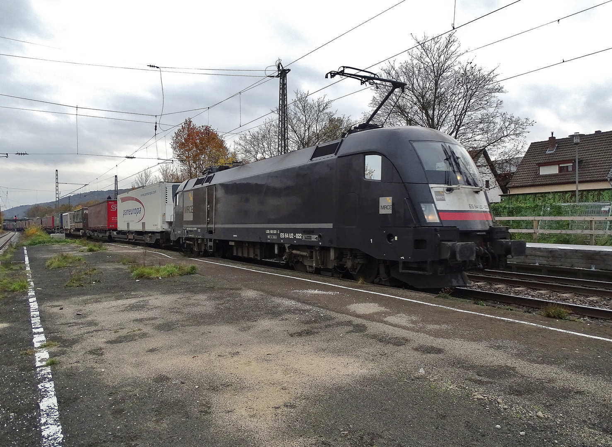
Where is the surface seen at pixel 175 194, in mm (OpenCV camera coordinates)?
(-6275, -1380, 19656)

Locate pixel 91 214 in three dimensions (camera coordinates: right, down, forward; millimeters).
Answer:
(-19804, -860, 37844)

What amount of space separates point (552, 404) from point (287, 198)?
816 centimetres

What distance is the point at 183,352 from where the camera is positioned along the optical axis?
15.1 feet

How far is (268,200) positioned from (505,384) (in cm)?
876

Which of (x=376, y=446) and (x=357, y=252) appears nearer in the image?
(x=376, y=446)

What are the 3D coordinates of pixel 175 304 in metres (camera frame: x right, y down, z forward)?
(-2.26, 1.40, 7.07)

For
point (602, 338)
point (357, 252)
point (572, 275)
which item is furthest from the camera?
point (572, 275)

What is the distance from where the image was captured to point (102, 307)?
6965mm

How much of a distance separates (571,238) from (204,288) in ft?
44.0

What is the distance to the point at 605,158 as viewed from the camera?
3003cm

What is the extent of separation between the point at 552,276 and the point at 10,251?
2558 cm

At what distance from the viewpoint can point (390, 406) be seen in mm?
3283

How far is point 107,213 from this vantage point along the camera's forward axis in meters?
33.0

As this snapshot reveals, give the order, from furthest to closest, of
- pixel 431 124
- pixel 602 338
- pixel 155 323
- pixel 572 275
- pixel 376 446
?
1. pixel 431 124
2. pixel 572 275
3. pixel 155 323
4. pixel 602 338
5. pixel 376 446

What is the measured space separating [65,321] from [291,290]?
3.90 m

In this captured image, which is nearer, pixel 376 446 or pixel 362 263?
pixel 376 446

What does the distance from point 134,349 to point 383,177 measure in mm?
5288

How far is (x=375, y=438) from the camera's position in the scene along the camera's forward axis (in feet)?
9.29

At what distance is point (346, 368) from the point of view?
407 cm

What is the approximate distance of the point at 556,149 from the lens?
112 feet

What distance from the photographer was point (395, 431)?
9.59 feet

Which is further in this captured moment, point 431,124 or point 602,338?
point 431,124
